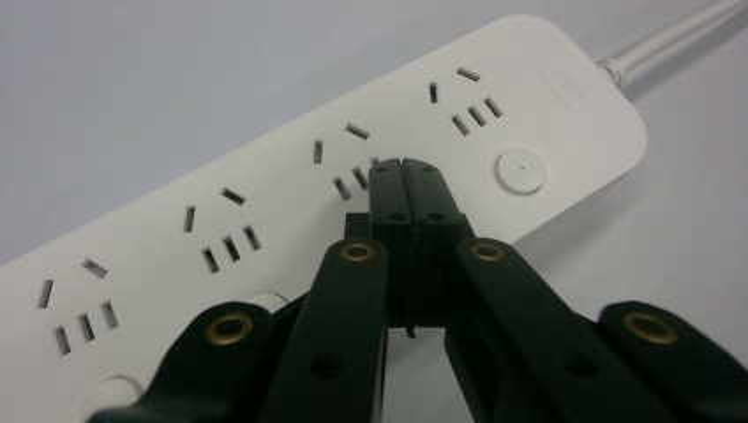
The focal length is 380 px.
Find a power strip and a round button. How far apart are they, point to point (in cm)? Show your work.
Power strip: pixel (501, 110), depth ≈ 12.4 cm
Round button: pixel (521, 168), depth ≈ 11.5 cm
Gap across the image ≈ 2.0 cm
Depth gap = 12.4 − 11.5 = 0.9 cm
Distance = √(gap across the image² + depth gap²) = √(2.0² + 0.9²) = 2.2 cm
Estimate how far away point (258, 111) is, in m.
0.160
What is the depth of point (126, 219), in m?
0.112
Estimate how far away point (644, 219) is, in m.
0.143
